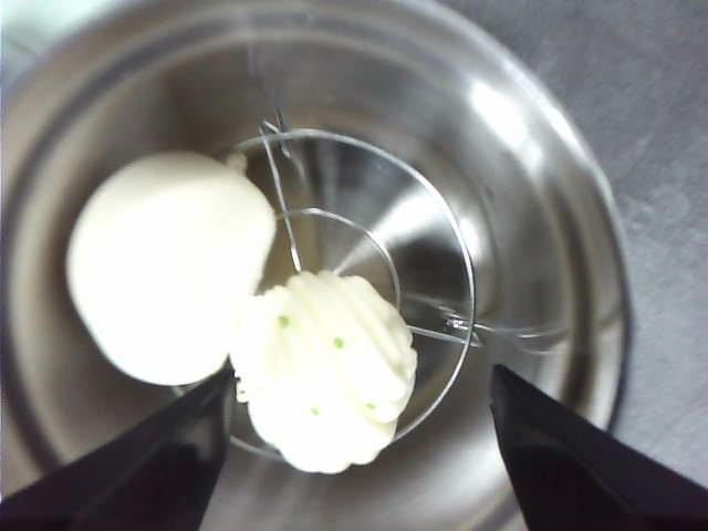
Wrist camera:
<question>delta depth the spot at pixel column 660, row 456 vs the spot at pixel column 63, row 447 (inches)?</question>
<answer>4.8 in</answer>
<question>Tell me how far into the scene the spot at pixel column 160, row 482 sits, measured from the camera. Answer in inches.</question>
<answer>3.4 in</answer>
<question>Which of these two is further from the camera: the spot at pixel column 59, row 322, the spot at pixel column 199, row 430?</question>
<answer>The spot at pixel column 59, row 322</answer>
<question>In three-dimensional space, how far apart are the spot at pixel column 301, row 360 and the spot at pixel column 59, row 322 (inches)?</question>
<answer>2.6 in</answer>
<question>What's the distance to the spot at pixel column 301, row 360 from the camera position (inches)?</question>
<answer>5.3 in</answer>
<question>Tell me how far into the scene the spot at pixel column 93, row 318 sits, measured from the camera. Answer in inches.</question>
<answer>5.3 in</answer>
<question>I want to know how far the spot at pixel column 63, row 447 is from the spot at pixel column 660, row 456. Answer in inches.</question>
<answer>10.4 in</answer>
